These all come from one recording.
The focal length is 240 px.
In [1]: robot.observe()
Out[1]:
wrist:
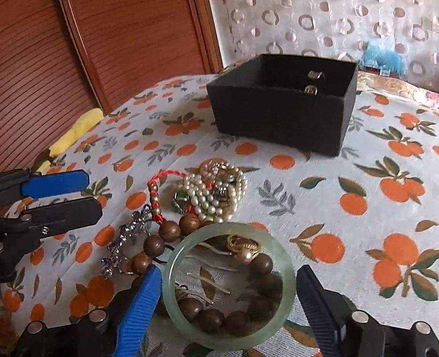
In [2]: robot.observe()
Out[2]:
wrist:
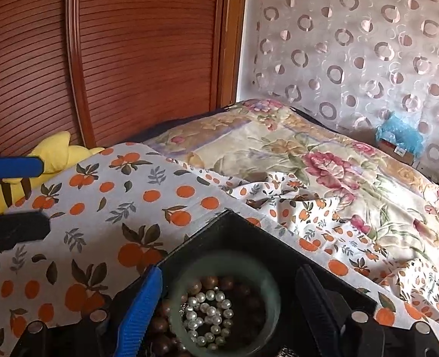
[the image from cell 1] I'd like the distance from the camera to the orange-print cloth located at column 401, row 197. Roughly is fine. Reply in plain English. From the look of it, the orange-print cloth located at column 401, row 197 is 14cm from the camera.
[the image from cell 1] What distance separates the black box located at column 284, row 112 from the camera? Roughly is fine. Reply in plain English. From the look of it, the black box located at column 284, row 112 is 19cm from the camera.
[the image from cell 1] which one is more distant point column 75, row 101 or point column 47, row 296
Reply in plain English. Checking point column 75, row 101 against point column 47, row 296, the farther from the camera turns out to be point column 75, row 101.
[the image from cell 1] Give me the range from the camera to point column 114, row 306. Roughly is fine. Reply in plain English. Looking through the camera, point column 114, row 306 is about 8cm away.
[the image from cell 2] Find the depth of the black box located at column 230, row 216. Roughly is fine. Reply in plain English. From where the picture was taken, the black box located at column 230, row 216 is about 17cm away.
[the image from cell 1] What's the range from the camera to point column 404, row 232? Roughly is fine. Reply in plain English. Point column 404, row 232 lies at roughly 12cm from the camera.
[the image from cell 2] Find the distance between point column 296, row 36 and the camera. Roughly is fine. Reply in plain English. The camera sees point column 296, row 36 at a depth of 159cm.
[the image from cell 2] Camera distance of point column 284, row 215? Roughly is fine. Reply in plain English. The z-distance from the camera to point column 284, row 215 is 54cm.
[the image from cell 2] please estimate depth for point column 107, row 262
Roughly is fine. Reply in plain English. The depth at point column 107, row 262 is 19cm.
